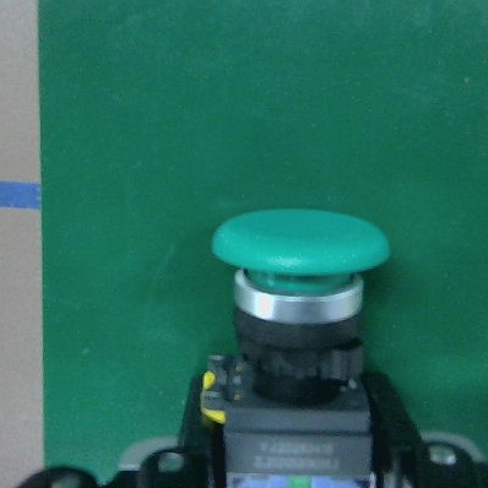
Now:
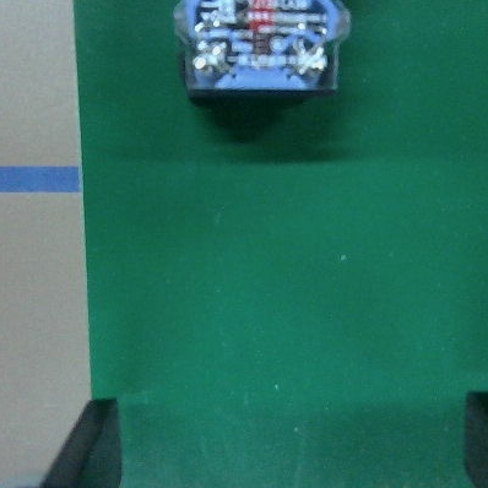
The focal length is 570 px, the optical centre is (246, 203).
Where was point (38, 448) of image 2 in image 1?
[15, 458]
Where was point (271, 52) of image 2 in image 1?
moved
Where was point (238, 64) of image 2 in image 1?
moved
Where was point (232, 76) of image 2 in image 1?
moved
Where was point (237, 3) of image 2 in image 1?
moved
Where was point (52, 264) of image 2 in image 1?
[35, 281]
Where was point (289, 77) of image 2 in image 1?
moved
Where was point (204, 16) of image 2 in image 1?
moved
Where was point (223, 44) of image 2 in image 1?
moved
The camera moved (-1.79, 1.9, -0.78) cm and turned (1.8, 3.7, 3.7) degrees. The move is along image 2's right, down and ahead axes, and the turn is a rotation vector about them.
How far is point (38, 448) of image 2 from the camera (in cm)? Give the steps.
In image 1: (15, 458)
Lens distortion: small
Without the rotation = (15, 458) rotated by (-1.8, -3.7, -3.7) degrees = (-15, 504)
Shift in y = 504 - 448 = 56 px
Pixels from centre = 504 - 203 = 301 px
Depth = (focal length * move down - pixels from centre * move ahead) / shift = (570 * 1.9 - 301 * (-0.78)) / 56 = (1083 - (-234.78)) / 56 = 1317.78 / 56 = 23.5 cm
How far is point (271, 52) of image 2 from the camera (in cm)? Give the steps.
In image 1: it moved, so can't triangulate
Depth ~ 12.8 cm
